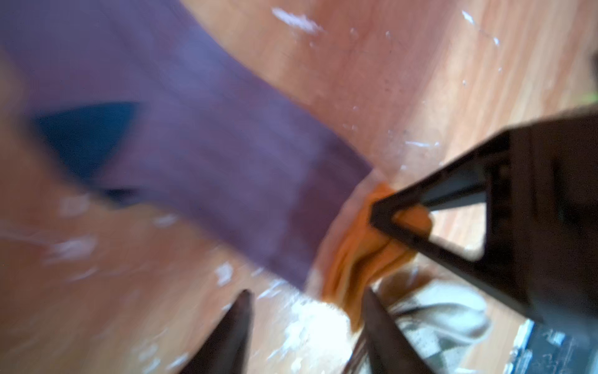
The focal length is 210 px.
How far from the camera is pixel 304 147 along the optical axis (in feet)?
0.45

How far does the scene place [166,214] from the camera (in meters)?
0.12

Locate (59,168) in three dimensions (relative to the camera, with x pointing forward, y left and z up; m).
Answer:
(0.106, 0.124, 0.005)

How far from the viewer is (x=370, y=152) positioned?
0.15 metres

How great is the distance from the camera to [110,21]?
108mm

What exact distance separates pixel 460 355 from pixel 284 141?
207 mm

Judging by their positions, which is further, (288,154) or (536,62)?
(536,62)

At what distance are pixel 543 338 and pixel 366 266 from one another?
0.24m

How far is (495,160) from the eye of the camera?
8.6cm

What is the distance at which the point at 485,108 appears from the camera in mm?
173

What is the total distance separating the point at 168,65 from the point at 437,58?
184mm

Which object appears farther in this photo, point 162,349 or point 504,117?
point 504,117

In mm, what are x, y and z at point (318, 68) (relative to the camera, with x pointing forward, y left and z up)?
(137, -10, 68)

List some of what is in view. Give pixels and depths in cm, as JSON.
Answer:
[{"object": "purple sock", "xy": [210, 146], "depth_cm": 12.2}]

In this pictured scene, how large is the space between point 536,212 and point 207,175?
0.461 ft

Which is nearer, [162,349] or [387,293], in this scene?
[162,349]

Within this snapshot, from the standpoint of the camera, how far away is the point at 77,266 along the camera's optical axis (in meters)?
0.11

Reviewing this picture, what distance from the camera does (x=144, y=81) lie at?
11.3cm
